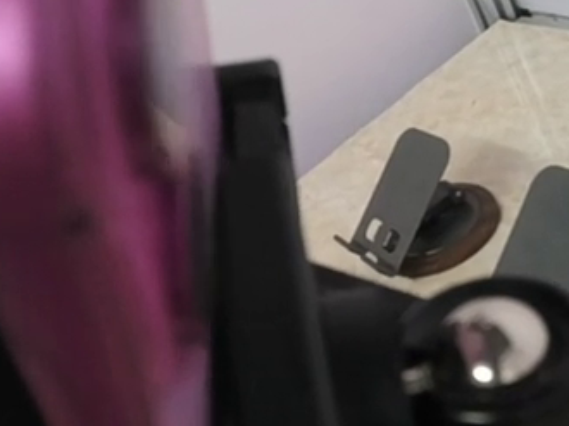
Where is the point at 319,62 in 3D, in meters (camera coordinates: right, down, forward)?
(0.034, -0.141, 0.823)

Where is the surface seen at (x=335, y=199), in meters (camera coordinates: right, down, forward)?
(0.042, -0.011, 0.730)

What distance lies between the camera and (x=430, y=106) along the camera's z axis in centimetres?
77.5

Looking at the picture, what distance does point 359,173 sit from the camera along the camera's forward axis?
74.3 cm

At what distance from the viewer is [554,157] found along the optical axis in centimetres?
62.6

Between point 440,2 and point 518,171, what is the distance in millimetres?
296

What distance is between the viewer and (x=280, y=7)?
789 millimetres

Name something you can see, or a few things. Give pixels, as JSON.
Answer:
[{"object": "ball joint", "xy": [500, 387]}]

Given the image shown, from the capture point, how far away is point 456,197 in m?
0.623

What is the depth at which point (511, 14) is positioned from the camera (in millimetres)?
880

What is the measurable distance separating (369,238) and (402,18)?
12.50 inches

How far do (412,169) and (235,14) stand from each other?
25.8 centimetres

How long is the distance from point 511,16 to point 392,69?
0.142m

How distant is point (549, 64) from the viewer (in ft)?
2.409

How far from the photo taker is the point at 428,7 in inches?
34.05
